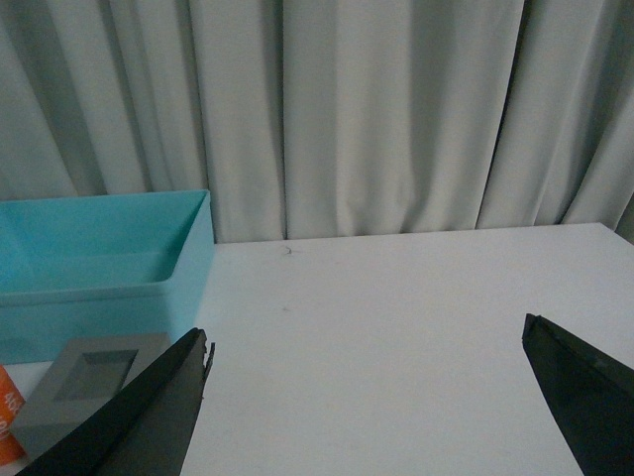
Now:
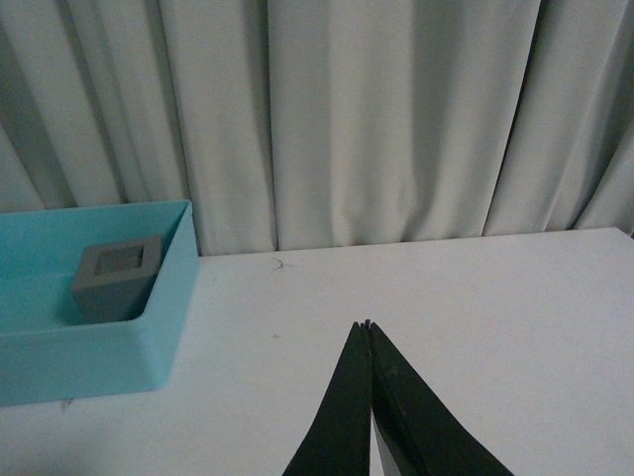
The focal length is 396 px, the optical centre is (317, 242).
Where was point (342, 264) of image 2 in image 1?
[345, 251]
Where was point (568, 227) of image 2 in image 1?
[555, 222]
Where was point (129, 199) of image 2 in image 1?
[154, 189]
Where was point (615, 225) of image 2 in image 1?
[599, 221]
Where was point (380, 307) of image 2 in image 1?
[380, 287]
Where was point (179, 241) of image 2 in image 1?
[198, 226]
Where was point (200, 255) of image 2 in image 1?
[216, 242]
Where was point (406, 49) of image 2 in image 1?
[404, 56]
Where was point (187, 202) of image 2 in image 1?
[206, 192]
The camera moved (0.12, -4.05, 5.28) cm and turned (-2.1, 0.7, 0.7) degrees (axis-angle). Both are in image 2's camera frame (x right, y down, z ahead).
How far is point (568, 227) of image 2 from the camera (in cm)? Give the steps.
Match in image 1: (555, 222)
Lens distortion: small
Corrected for the turn = (555, 222) rotated by (2.1, -0.7, -0.7) degrees = (549, 205)
Shift in y = 205 − 227 = -22 px
Pixels from centre = 205 − 242 = -37 px
Depth = (focal length × move down − pixels from centre × move ahead) ÷ shift = (396 × (-4.05) − (-37) × 5.28) ÷ (-22) = (-1603.8 − (-195.36)) ÷ (-22) = -1408.44 ÷ (-22) = 64.0 cm
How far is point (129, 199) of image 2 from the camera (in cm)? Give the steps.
Match in image 1: (154, 189)
Lens distortion: small
Corrected for the turn = (154, 189) rotated by (2.1, -0.7, -0.7) degrees = (147, 176)
Shift in y = 176 − 199 = -23 px
Pixels from centre = 176 − 242 = -66 px
Depth = (focal length × move down − pixels from centre × move ahead) ÷ shift = (396 × (-4.05) − (-66) × 5.28) ÷ (-23) = (-1603.8 − (-348.48)) ÷ (-23) = -1255.32 ÷ (-23) = 54.6 cm
